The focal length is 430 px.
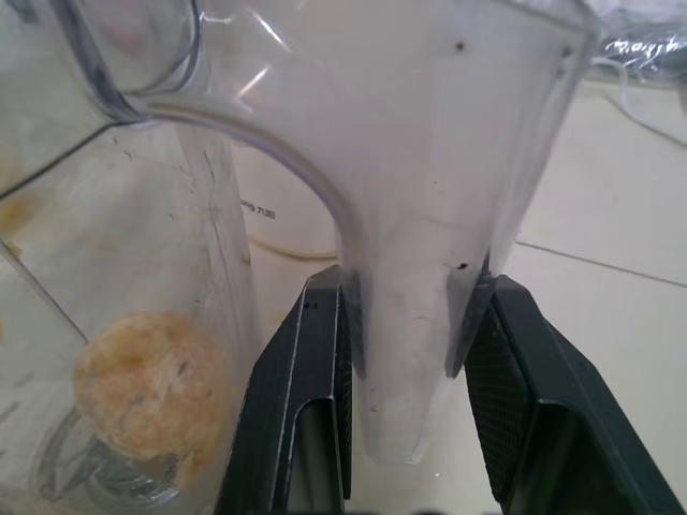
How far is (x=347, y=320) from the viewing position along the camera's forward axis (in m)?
0.076

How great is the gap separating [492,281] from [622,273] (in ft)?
0.679

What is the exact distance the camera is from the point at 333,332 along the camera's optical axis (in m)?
0.069

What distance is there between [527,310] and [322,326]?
3.5 centimetres

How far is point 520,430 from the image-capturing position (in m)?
0.062

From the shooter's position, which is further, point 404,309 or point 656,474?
point 404,309

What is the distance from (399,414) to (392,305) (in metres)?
0.034

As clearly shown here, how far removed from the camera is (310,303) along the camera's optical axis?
7.5cm

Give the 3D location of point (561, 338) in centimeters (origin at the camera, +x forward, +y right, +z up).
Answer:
(7.0, 3.7, -1.4)

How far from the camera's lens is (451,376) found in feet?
0.310

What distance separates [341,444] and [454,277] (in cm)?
3.4

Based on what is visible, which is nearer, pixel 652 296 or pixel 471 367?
pixel 471 367

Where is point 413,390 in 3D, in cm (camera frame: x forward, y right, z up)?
(9.5, 1.6, -3.0)

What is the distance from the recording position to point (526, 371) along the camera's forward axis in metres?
0.063

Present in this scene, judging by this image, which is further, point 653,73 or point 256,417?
point 653,73

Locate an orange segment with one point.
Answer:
[150, 383]

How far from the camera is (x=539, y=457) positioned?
0.063 m

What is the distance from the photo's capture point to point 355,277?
0.088 m
